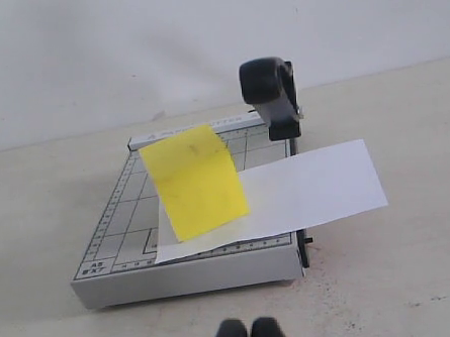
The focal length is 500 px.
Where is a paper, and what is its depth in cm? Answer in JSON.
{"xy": [190, 166], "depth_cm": 36.2}
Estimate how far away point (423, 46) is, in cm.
61.7
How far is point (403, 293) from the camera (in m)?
0.344
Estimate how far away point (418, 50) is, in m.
0.620
